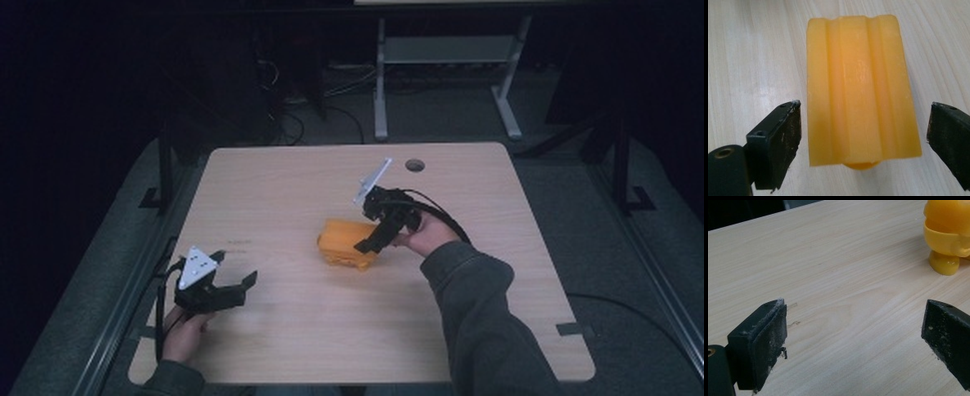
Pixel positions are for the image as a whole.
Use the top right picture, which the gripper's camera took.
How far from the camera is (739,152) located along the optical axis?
64mm

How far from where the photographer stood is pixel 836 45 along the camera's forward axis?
13.0cm

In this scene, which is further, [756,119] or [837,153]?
[756,119]

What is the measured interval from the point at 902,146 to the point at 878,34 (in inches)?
3.21

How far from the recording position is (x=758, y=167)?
0.07m

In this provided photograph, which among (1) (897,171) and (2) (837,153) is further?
(1) (897,171)

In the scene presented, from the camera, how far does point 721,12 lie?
24.7 centimetres

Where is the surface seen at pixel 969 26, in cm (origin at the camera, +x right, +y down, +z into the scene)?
(17.5, -9.6, 22.9)

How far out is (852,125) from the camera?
0.11 m

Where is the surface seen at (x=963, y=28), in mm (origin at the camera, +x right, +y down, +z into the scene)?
(167, -94, 228)

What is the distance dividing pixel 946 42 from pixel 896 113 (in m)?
0.17

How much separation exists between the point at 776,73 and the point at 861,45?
0.13 meters

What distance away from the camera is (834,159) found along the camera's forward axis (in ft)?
0.36

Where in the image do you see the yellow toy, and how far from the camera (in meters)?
(862,87), 0.120 meters

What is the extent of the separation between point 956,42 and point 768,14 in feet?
0.83

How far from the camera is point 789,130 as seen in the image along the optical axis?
82 mm

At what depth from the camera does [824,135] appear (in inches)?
4.49

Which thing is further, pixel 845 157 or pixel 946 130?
pixel 845 157
